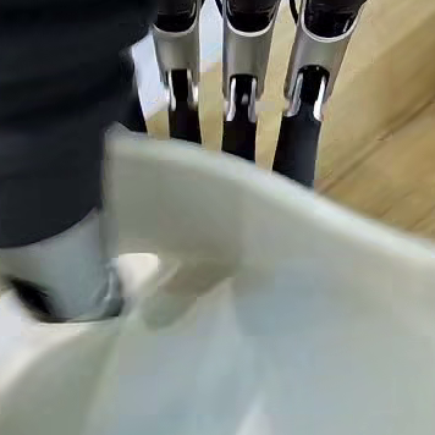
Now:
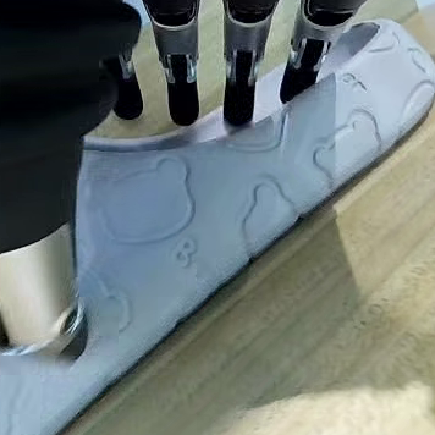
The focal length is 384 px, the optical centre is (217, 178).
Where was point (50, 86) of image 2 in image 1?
on the gripper
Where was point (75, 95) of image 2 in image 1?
on the gripper
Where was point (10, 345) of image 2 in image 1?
on the gripper
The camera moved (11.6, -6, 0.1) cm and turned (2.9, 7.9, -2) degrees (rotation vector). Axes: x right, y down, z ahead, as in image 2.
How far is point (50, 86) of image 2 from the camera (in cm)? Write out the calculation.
Same point in image 1: it moves with the camera, so can't triangulate
Depth ≈ 5.3 cm
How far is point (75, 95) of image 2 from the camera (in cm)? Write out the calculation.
Same point in image 1: it moves with the camera, so can't triangulate
Depth ≈ 5.6 cm
